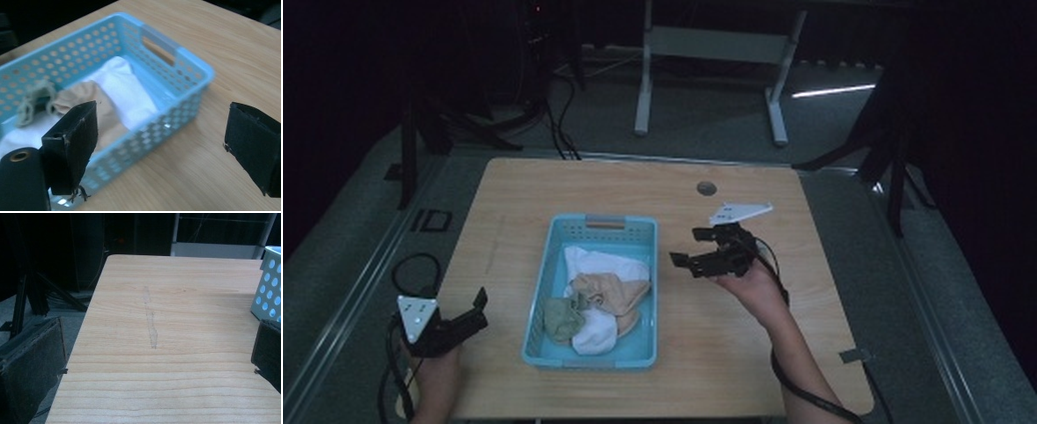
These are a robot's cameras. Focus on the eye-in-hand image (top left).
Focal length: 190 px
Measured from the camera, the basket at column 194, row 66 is 225 millimetres away.
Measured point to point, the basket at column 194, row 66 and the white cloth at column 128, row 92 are 113 millimetres apart.
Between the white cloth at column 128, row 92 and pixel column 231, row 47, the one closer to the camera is the white cloth at column 128, row 92.
